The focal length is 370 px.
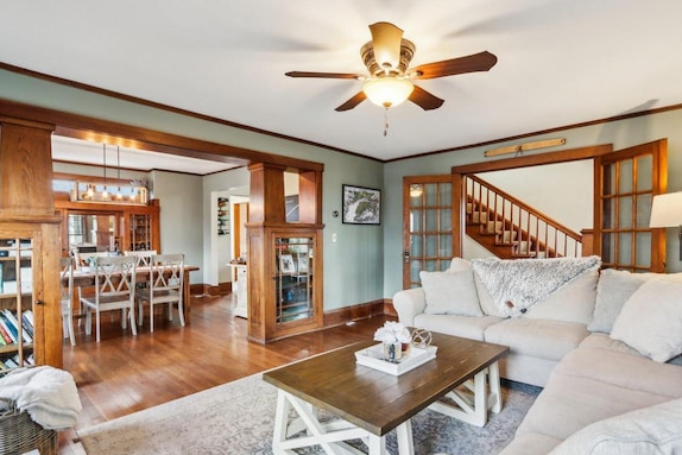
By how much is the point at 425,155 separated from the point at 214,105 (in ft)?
9.96

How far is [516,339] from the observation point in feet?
8.96

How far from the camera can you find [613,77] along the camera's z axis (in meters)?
2.73

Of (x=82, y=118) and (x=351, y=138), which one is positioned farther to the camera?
(x=351, y=138)

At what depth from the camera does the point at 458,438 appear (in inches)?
83.7

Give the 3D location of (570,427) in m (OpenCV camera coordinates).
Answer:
(0.87, 0.75, 1.38)

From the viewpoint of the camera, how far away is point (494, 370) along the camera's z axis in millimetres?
2493

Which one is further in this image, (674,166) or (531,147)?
(531,147)

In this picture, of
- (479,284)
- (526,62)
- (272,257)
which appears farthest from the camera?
(272,257)

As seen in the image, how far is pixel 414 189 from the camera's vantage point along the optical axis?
5.25 metres

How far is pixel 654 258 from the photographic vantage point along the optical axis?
3126mm

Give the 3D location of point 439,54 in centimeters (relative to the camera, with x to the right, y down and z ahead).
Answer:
(64, -113, 240)

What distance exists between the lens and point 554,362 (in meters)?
2.58

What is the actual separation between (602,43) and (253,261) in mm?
3612

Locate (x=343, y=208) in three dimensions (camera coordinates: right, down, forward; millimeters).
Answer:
(43, -264, 5110)

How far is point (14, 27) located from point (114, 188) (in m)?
4.87

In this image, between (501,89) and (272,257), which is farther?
(272,257)

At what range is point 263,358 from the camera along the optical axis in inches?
142

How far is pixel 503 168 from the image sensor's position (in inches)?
178

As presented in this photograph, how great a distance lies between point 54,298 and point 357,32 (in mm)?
2729

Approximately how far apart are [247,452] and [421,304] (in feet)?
6.41

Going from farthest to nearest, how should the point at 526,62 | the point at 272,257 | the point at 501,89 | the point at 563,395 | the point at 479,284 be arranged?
the point at 272,257, the point at 479,284, the point at 501,89, the point at 526,62, the point at 563,395

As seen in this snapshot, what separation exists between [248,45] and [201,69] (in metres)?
0.54
